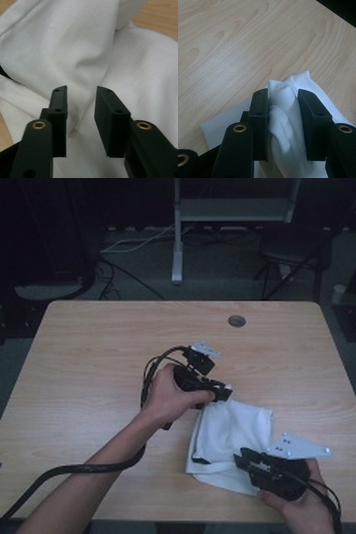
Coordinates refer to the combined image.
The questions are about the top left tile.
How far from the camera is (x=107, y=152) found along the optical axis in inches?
3.17

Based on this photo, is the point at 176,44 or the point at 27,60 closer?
the point at 27,60

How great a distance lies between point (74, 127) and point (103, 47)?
7.0 cm

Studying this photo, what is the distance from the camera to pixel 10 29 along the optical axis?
10.7cm

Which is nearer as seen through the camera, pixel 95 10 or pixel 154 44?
pixel 95 10

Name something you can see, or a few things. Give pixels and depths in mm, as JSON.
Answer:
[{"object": "cloth", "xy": [58, 44], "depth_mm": 114}]

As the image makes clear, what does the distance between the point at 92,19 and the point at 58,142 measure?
0.298 feet

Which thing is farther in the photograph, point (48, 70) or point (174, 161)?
point (48, 70)

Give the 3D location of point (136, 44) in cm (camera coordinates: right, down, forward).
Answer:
(5.6, -5.2, 20.0)

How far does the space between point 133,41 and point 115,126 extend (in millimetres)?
154

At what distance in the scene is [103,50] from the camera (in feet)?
0.456

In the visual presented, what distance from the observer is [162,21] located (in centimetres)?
23.8

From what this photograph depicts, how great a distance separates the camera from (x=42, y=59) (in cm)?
11.6

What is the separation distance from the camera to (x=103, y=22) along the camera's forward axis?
12.7cm

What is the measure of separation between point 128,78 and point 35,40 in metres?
0.098

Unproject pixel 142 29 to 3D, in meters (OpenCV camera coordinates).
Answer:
(0.069, -0.078, 0.220)

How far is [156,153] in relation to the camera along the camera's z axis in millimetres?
56

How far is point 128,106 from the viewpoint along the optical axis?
14.7cm
